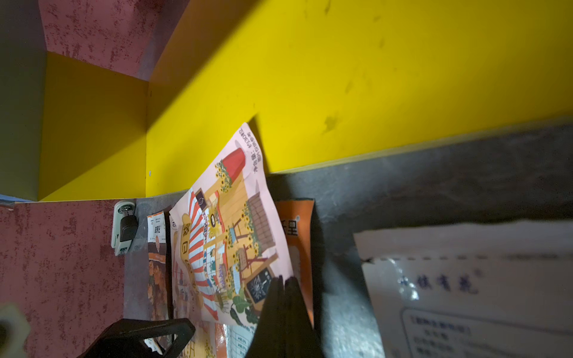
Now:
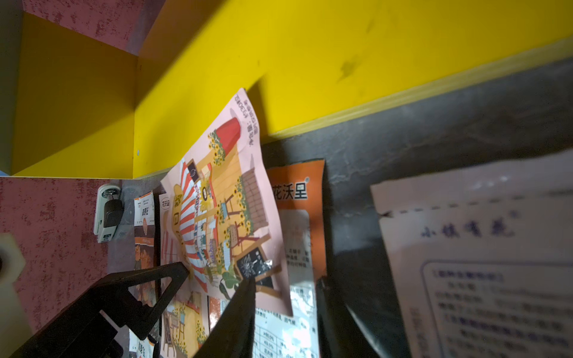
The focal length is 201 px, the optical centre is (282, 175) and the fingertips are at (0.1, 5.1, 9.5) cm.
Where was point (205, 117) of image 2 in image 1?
[211, 149]
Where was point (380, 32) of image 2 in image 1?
[357, 94]
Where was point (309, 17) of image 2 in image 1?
[296, 71]
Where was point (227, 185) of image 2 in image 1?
[235, 210]
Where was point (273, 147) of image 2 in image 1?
[271, 181]
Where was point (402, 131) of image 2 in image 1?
[382, 181]
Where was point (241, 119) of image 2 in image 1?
[245, 149]
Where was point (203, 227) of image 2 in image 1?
[213, 253]
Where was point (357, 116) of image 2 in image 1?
[343, 163]
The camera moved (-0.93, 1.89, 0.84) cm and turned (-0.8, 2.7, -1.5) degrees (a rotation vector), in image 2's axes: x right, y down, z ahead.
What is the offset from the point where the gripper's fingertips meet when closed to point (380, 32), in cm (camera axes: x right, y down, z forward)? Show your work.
In image 1: (357, 94)
Lens distortion: small
Without the rotation = (357, 94) rotated by (0.8, -2.7, 1.5) degrees = (349, 94)
Shift in y = 94 − 32 = 62 px
Pixels from centre = 94 − 175 = -81 px
Depth = (focal length × move down − pixels from centre × move ahead) ÷ shift = (201 × 1.89 − (-81) × 0.84) ÷ 62 = (379.89 − (-68.04)) ÷ 62 = 447.93 ÷ 62 = 7.2 cm
Right of the camera ≈ 3.5 cm
Down from the camera ≈ -4.8 cm
From the fingertips = (right, down, depth) − fingertips = (3.5, -4.8, 7.2) − (0.1, 5.1, 9.5) = (3.4, -9.9, -2.3) cm
Between the fingers? no
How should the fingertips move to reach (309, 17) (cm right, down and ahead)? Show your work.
In image 1: (296, 71)
Lens distortion: small
Without the rotation = (296, 71) rotated by (0.8, -2.7, 1.5) degrees = (289, 68)
Shift in y = 68 − 17 = 51 px
Pixels from centre = 68 − 175 = -107 px
Depth = (focal length × move down − pixels from centre × move ahead) ÷ shift = (201 × 1.89 − (-107) × 0.84) ÷ 51 = (379.89 − (-89.88)) ÷ 51 = 469.77 ÷ 51 = 9.2 cm
Right of the camera ≈ 1.2 cm
Down from the camera ≈ -6.8 cm
From the fingertips = (right, down, depth) − fingertips = (1.2, -6.8, 9.2) − (0.1, 5.1, 9.5) = (1.1, -11.9, -0.3) cm
Between the fingers? no
